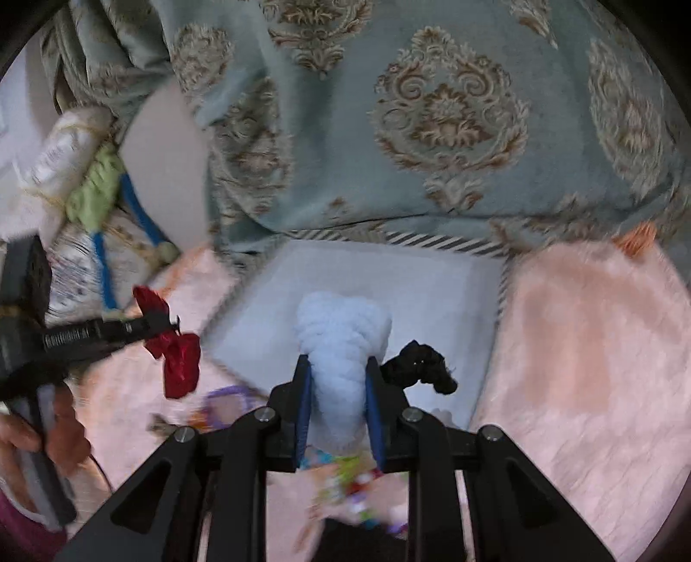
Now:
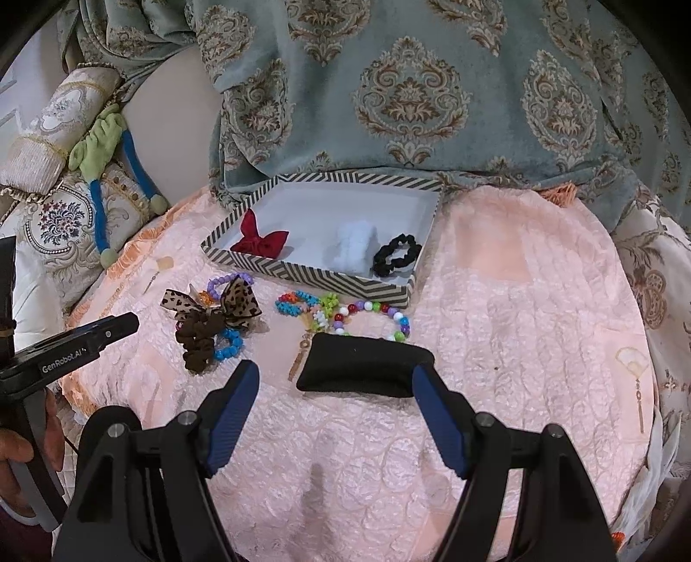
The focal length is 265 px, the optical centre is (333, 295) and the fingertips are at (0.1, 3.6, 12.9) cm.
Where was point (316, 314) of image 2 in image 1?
[329, 479]
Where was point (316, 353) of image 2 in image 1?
[326, 541]
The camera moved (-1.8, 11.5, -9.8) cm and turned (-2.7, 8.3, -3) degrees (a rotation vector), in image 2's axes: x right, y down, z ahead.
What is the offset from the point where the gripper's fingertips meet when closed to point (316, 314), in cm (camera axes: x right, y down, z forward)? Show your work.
Same point in image 1: (329, 479)
Lens distortion: too large to triangulate
Depth by eye ≈ 27.2 cm
Right of the camera = (x − centre x) × depth / focal length = (316 − 333) × 27.2 / 265 = -1.7 cm
Down from the camera = (y − centre y) × depth / focal length = (314 − 295) × 27.2 / 265 = 2.0 cm
From the fingertips = (right, down, depth) − fingertips = (-1.7, 2.0, 27.2) − (0.1, 3.6, 12.9) = (-1.8, -1.6, 14.3) cm
Between the fingers? no
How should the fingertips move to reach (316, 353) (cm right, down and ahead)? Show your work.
Same point in image 1: (326, 541)
Lens distortion: too large to triangulate
Depth by eye ≈ 21.3 cm
Right of the camera = (x − centre x) × depth / focal length = (316 − 333) × 21.3 / 265 = -1.4 cm
Down from the camera = (y − centre y) × depth / focal length = (353 − 295) × 21.3 / 265 = 4.7 cm
From the fingertips = (right, down, depth) − fingertips = (-1.4, 4.7, 21.3) − (0.1, 3.6, 12.9) = (-1.5, 1.1, 8.4) cm
Between the fingers? no
